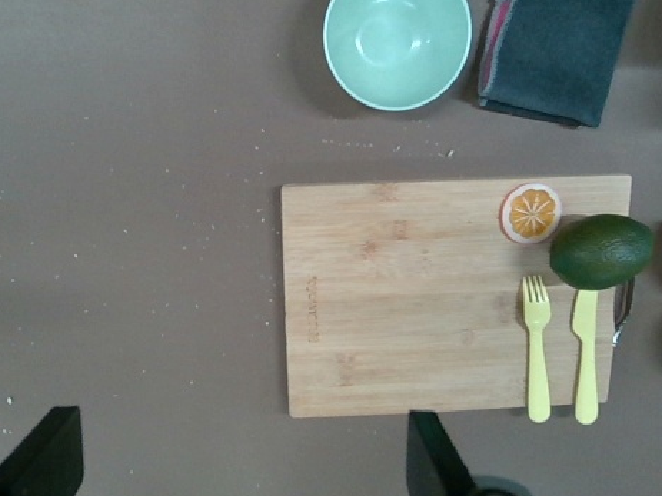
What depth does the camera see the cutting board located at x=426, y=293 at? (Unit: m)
Approximately 0.543 m.
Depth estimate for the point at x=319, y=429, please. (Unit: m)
Approximately 0.587 m.
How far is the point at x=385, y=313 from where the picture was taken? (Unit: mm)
Approximately 545 mm.
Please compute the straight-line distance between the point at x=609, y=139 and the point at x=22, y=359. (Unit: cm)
Approximately 60.8 cm.
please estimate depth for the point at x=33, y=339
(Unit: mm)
Approximately 529 mm.
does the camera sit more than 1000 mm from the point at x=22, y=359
Nope.
